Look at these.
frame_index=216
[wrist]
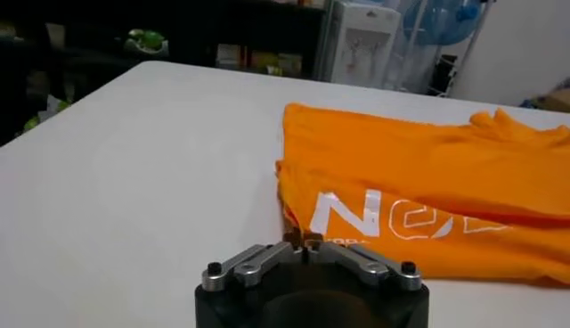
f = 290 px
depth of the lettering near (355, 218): 26 centimetres
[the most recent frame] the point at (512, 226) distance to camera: 27 centimetres
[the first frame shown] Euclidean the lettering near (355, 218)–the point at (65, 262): 22 centimetres
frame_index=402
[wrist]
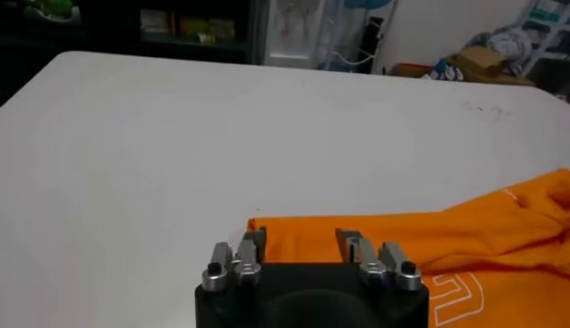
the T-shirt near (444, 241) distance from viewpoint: 31 centimetres
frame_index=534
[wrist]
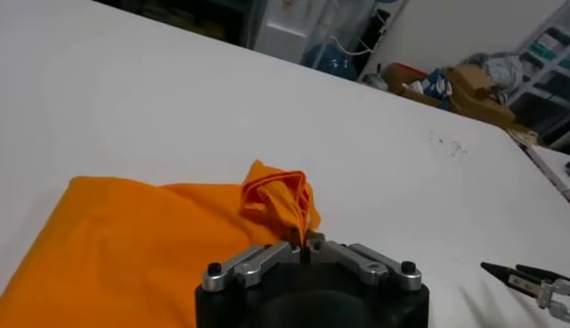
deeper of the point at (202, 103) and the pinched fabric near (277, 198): the point at (202, 103)
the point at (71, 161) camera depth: 31 centimetres
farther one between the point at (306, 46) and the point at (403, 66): the point at (403, 66)
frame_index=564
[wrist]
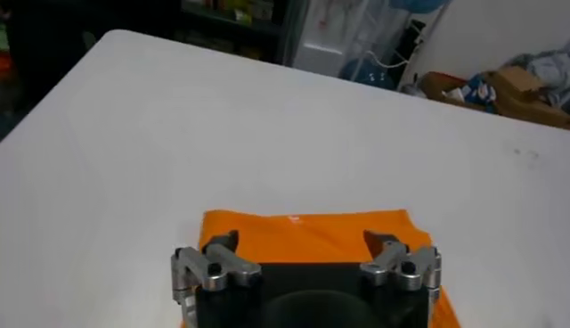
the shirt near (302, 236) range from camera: 33 centimetres
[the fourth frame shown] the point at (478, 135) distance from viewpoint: 64 centimetres
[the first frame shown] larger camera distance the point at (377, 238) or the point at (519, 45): the point at (519, 45)
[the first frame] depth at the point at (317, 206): 27 centimetres
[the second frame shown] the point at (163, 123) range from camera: 42 centimetres
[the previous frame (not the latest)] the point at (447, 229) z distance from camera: 47 centimetres
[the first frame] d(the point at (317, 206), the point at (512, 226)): 19 centimetres
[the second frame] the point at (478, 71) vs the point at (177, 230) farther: the point at (478, 71)
